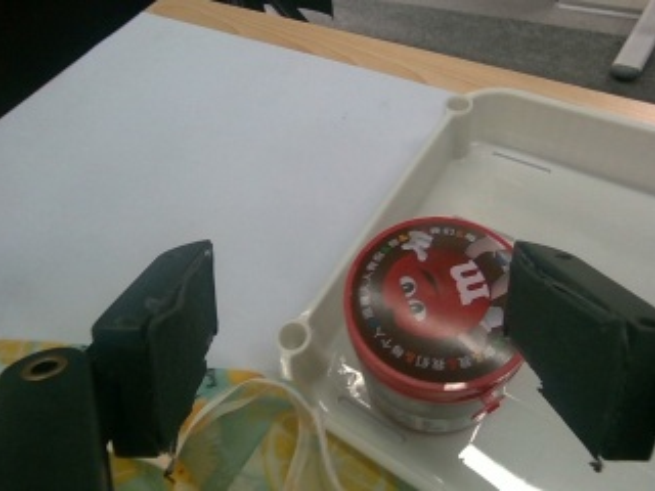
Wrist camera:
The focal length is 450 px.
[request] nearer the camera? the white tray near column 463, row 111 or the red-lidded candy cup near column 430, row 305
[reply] red-lidded candy cup
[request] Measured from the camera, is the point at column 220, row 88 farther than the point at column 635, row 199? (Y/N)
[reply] Y
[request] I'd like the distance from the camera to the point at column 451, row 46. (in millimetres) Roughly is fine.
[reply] 1362
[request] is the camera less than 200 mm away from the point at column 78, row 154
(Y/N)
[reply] N
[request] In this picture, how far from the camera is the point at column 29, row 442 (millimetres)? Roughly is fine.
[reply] 51
